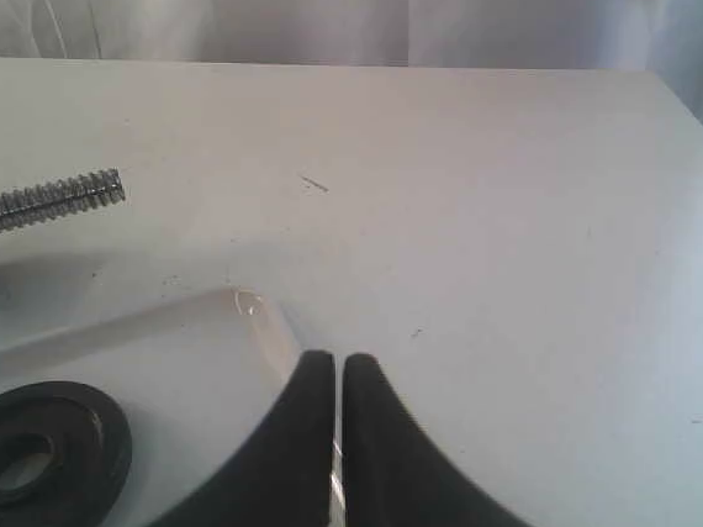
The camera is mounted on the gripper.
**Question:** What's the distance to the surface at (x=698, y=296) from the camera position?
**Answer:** 35.9 centimeters or so.

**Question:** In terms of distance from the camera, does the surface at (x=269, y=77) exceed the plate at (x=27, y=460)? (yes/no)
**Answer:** Yes

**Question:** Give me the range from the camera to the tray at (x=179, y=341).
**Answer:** Roughly 34.5 centimeters.

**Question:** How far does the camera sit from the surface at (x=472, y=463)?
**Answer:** 27.9 centimeters or so.

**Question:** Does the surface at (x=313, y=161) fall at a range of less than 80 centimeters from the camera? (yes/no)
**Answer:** Yes

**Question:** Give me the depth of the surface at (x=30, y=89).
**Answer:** About 62.2 centimeters from the camera.

